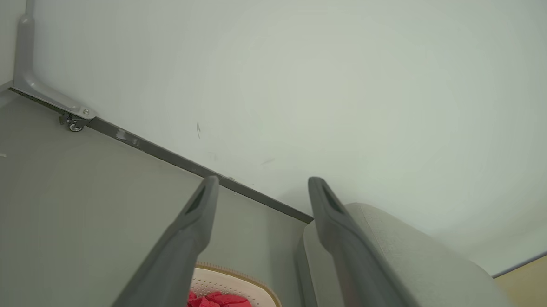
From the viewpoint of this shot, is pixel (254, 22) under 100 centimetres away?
yes
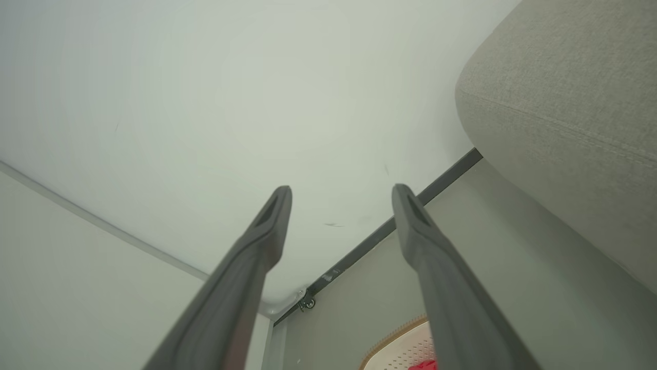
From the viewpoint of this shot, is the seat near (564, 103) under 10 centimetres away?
no
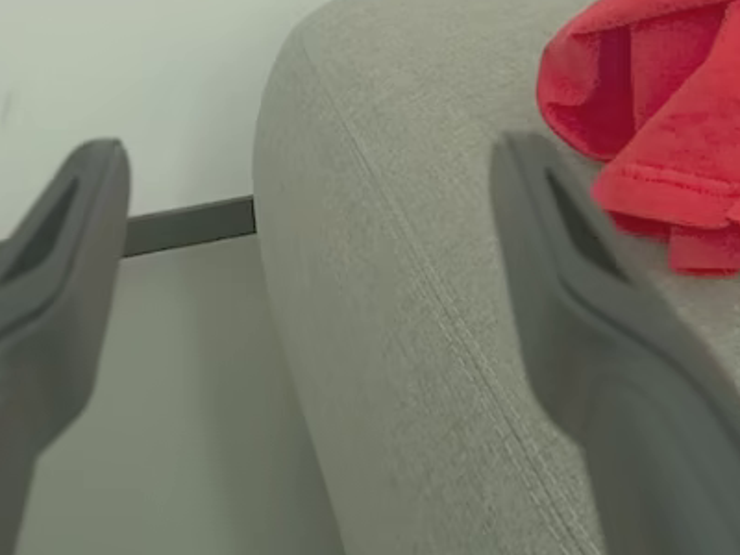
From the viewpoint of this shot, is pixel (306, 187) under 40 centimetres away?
no
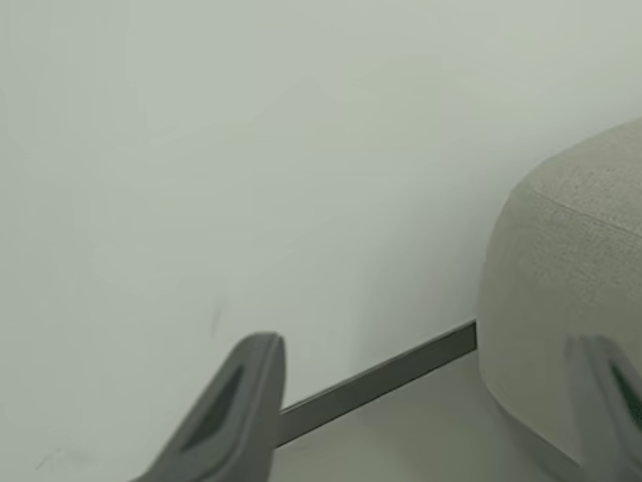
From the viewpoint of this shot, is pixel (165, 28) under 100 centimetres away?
yes
